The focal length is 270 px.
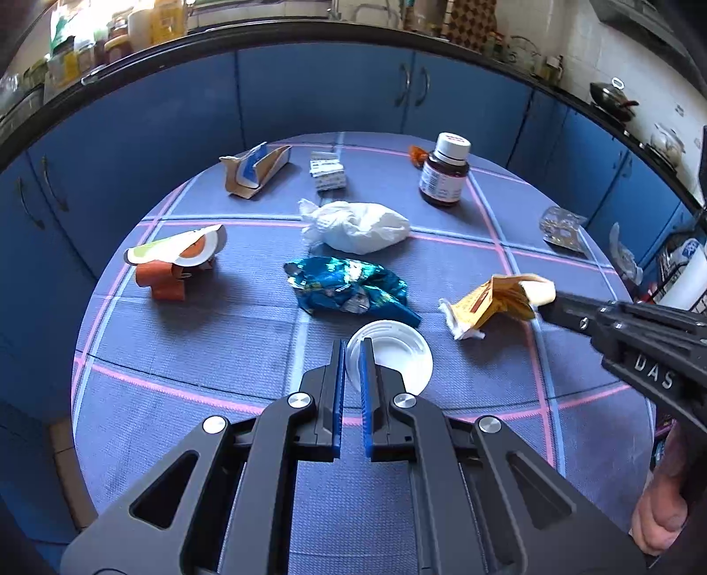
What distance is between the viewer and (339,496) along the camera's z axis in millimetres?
107

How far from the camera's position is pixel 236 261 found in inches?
7.60

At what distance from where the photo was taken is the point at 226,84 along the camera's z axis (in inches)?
11.83

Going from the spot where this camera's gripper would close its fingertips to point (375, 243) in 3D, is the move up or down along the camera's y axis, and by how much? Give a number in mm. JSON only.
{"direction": "up", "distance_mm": 65}

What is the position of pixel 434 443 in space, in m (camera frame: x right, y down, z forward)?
(0.021, 0.041, 0.060)

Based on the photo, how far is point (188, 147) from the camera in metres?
0.340

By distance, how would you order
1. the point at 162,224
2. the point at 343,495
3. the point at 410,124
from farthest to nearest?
the point at 410,124 → the point at 162,224 → the point at 343,495

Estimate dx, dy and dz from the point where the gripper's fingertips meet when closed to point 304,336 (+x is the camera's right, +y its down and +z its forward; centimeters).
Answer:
(-2.9, -0.4, 3.1)

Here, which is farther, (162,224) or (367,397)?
(162,224)

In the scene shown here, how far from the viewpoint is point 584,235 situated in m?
0.273

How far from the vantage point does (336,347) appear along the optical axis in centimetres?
11.2

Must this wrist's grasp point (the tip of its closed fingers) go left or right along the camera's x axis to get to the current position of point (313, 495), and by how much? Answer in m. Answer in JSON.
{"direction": "left", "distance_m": 0.019}

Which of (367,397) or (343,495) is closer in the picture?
(367,397)

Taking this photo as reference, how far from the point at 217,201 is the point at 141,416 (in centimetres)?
20.4

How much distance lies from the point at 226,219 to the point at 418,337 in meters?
0.193

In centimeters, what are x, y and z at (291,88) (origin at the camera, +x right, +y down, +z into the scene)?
(-10.3, -33.4, 36.8)

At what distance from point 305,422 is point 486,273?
190mm

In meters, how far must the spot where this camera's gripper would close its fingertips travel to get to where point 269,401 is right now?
0.053

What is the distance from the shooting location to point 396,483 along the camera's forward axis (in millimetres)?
113

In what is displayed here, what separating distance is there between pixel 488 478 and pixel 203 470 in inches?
2.77

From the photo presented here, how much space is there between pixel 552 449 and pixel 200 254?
26.2cm

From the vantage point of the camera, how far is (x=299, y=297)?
165 mm

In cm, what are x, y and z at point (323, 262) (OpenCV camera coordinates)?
(-1.8, -1.4, 16.3)

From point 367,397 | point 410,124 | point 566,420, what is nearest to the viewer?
point 367,397

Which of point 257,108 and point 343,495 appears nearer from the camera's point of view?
point 343,495

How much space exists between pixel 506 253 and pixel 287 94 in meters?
0.417

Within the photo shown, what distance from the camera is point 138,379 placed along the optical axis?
0.418ft
